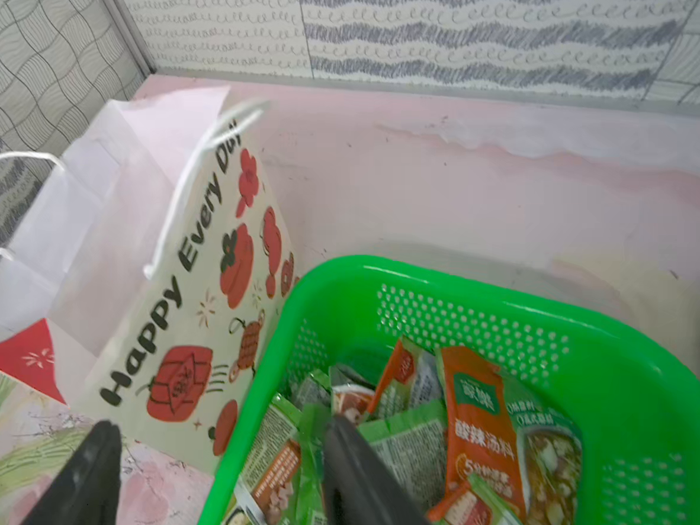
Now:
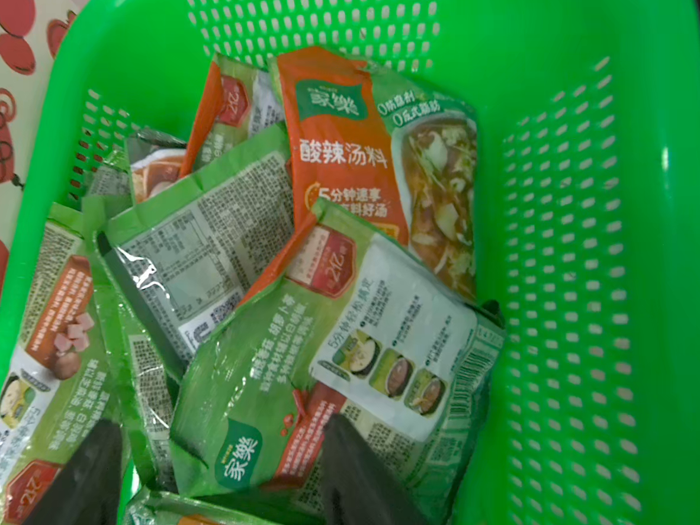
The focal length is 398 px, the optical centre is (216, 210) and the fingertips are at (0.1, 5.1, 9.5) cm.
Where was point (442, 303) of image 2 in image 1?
out of view
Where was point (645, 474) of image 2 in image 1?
out of view
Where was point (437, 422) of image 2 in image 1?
out of view
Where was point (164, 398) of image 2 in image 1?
out of view
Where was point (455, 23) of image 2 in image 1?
[569, 371]
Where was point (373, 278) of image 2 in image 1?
out of view
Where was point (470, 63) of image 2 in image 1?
[579, 401]
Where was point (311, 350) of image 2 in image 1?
out of view
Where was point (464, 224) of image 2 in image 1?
out of view
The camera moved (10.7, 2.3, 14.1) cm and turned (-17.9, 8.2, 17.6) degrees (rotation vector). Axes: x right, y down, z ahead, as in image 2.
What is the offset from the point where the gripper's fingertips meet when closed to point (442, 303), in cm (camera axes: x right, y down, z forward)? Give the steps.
Same point in image 1: out of view, so can't triangulate
Estimated depth: about 16.8 cm
Right of the camera: about 9.5 cm
Down from the camera: about 3.7 cm
Offset = (right, down, depth) - fingertips = (9.5, 3.7, 16.8) - (0.1, 5.1, 9.5) = (9.4, -1.4, 7.3) cm
Would closing now pinch that exact spot? no
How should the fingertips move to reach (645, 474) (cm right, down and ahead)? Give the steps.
Same point in image 1: out of view, so can't triangulate
Estimated depth: about 12.1 cm
Right of the camera: about 13.1 cm
Down from the camera: about 7.5 cm
Offset = (right, down, depth) - fingertips = (13.1, 7.5, 12.1) - (0.1, 5.1, 9.5) = (13.0, 2.4, 2.6) cm
Would closing now pinch that exact spot? no
